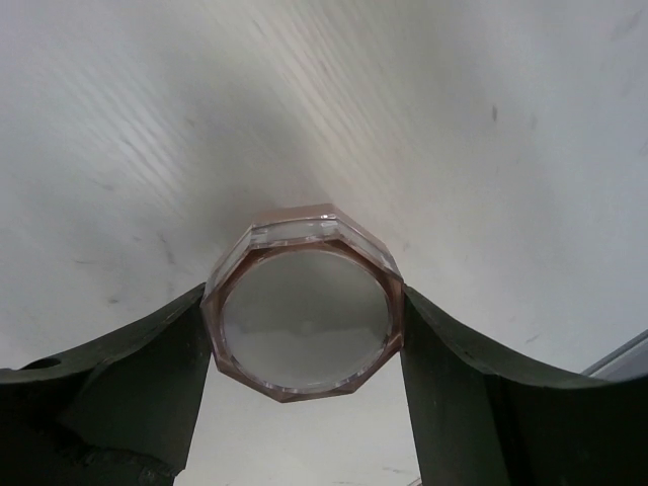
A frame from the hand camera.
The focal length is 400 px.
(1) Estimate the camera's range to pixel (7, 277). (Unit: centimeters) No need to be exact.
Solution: Approximately 17 cm
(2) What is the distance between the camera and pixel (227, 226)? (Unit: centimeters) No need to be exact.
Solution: Approximately 18 cm
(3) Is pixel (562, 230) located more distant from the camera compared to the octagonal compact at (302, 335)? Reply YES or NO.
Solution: YES
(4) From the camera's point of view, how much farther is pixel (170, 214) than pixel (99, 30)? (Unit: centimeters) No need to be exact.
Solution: Approximately 3 cm
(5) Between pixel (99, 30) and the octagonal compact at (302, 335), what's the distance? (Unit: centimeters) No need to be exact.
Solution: Approximately 13 cm
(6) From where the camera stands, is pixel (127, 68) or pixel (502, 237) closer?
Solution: Pixel (127, 68)
